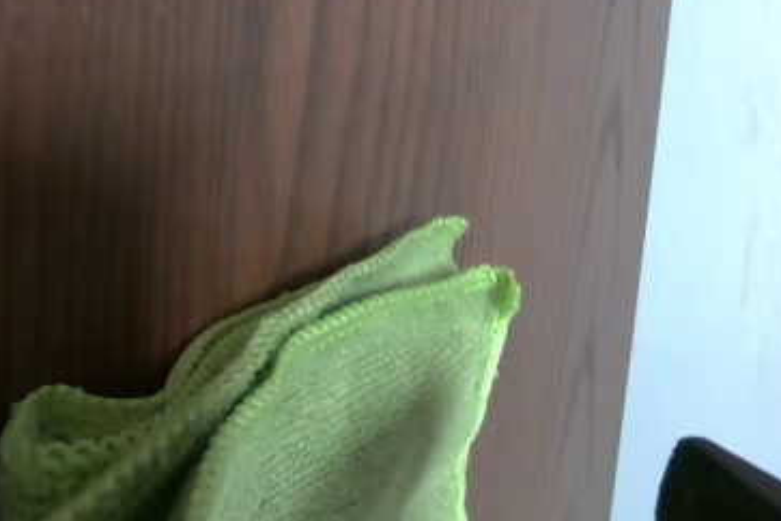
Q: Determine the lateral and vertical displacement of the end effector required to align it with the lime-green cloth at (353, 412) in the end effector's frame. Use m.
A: Move the gripper 0.005 m to the right and 0.024 m down.
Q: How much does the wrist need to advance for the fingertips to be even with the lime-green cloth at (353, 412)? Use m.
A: I'd say 0.039 m.
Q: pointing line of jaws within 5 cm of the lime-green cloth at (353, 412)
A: yes
